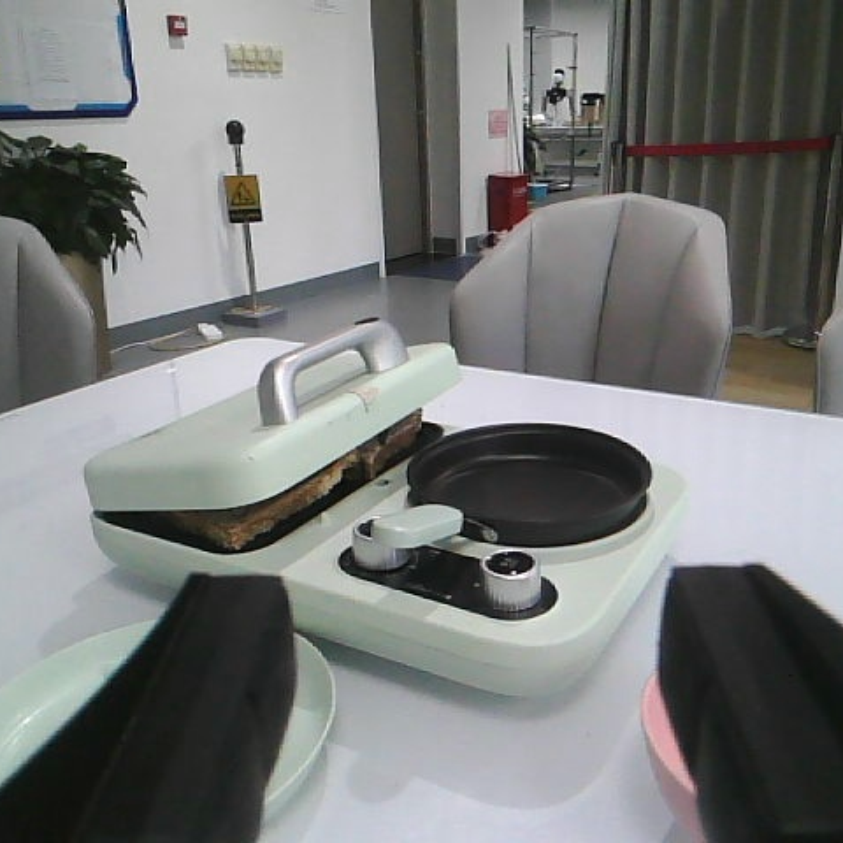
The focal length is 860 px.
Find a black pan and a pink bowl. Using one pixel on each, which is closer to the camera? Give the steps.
Black pan: pixel (545, 483), depth ≈ 61.1 cm
Pink bowl: pixel (670, 777), depth ≈ 34.2 cm
Compare the depths: 34.2 < 61.1
Closer: pink bowl
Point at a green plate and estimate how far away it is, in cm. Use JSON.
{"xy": [21, 715], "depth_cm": 46.3}
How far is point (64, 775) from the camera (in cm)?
7.2
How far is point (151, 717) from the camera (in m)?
0.081
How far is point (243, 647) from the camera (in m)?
0.093
